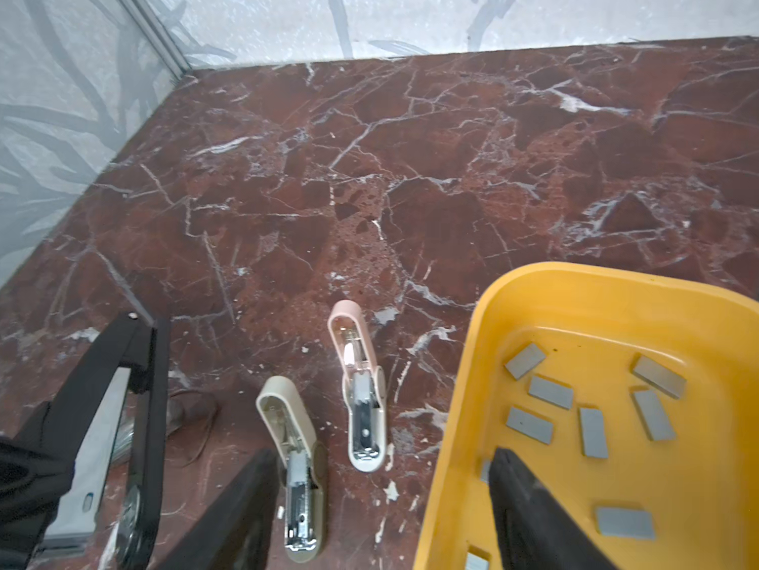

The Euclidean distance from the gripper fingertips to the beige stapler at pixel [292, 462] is 17.7 centimetres.
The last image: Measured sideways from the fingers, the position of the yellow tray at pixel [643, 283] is 15.5 centimetres right.
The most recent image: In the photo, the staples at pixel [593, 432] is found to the right of the gripper.
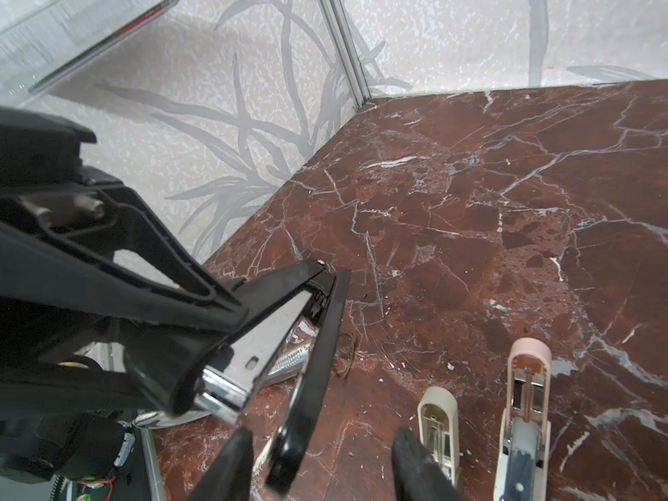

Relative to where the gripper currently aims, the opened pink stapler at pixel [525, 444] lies 14.1 centimetres right and 10.2 centimetres down.
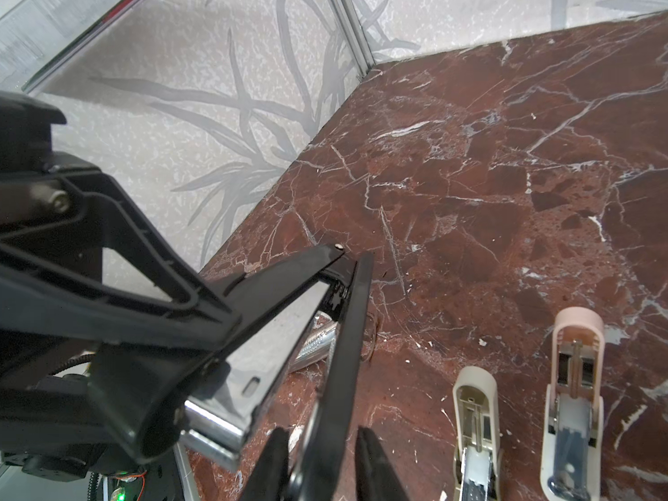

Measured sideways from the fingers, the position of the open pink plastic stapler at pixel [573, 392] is 16.0 centimetres right.
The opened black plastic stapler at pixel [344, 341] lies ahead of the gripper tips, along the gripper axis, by 1.5 centimetres.
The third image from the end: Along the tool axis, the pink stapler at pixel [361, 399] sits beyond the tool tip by 12.5 centimetres.
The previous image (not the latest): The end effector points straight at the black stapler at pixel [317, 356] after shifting 0.1 centimetres right and 0.8 centimetres up.
